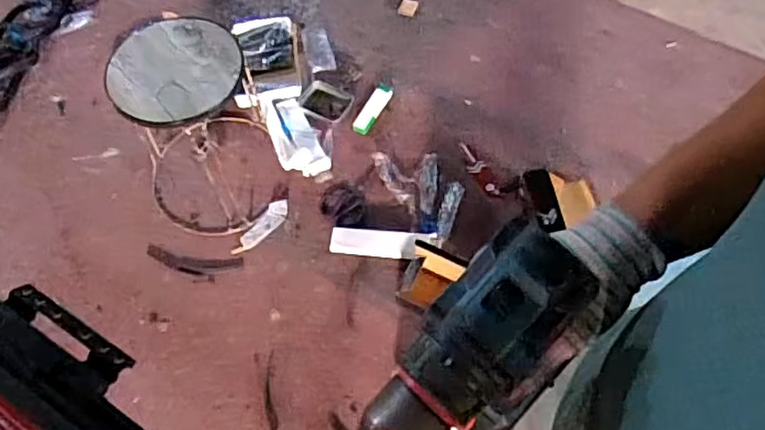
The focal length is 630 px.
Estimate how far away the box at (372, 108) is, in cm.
183.6
